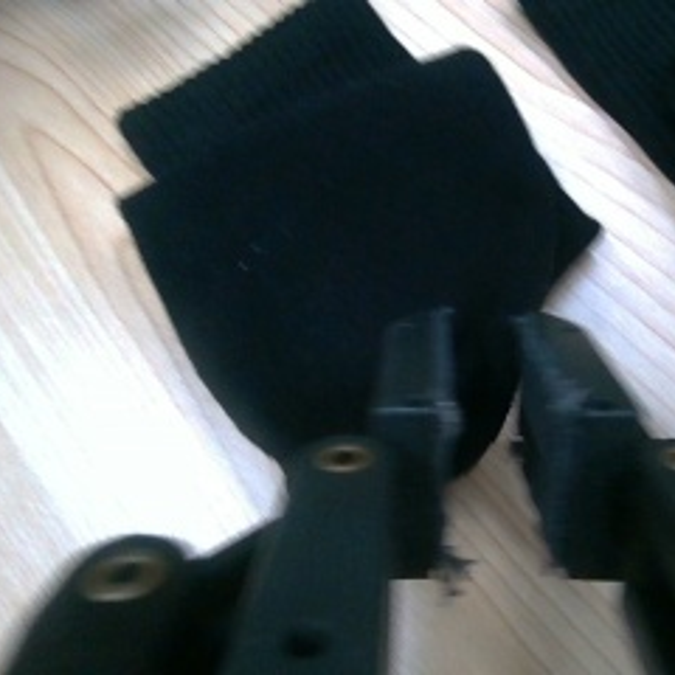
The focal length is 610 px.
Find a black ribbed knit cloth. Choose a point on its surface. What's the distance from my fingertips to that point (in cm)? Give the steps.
Where the fingertips would meet: pixel (468, 384), depth ~ 11.2 cm
Black ribbed knit cloth: pixel (352, 203), depth ~ 10.6 cm
Forward = object depth - fingertip depth = 10.6 - 11.2 = -0.6 cm
Right of the fingertips ~ -2.1 cm
Down from the fingertips ~ -3.2 cm
Distance = sqrt(forward**2 + right**2 + down**2) = sqrt((-0.6)**2 + (-2.1)**2 + (-3.2)**2) = 3.9 cm
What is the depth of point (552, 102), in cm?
15.8
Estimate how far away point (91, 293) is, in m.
0.149
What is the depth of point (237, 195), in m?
0.106
